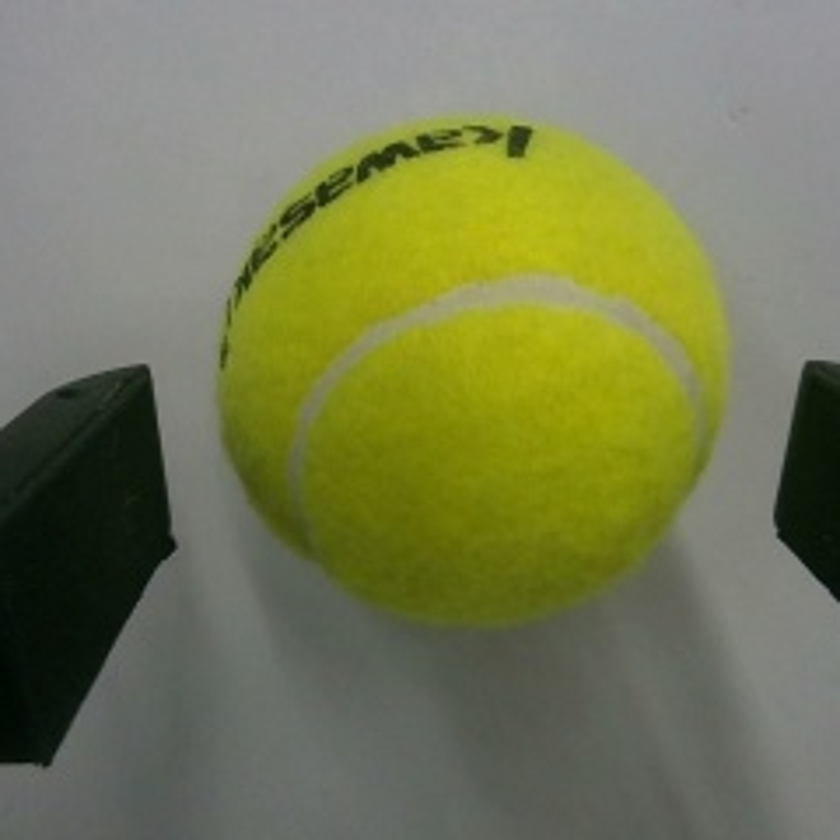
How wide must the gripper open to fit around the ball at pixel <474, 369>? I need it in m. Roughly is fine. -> Side to side, the width of the ball at pixel <474, 369> is about 0.06 m.
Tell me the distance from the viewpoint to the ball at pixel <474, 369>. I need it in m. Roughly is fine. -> The range from the camera to the ball at pixel <474, 369> is 0.07 m.
